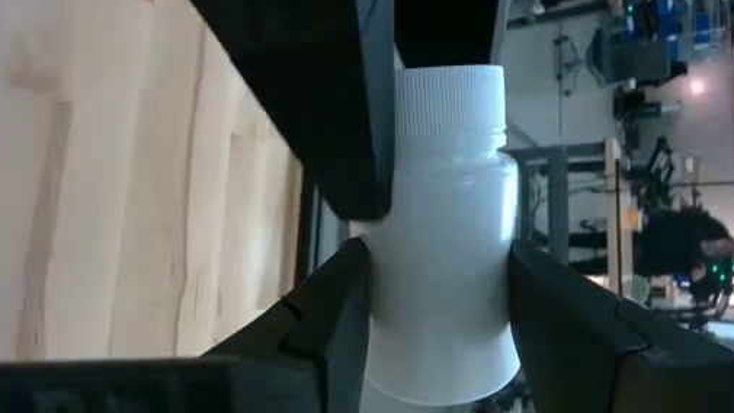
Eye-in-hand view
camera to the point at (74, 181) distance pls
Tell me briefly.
The point at (74, 181) sits 13.3 inches from the camera.
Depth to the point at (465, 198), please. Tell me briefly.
Measured from the camera, the point at (465, 198) is 3.5 inches away.
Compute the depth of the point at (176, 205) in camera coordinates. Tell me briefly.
The camera sees the point at (176, 205) at a depth of 15.7 inches.
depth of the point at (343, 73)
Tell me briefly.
The camera sees the point at (343, 73) at a depth of 2.7 inches.
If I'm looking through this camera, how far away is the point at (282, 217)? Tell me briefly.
The point at (282, 217) sits 19.5 inches from the camera.
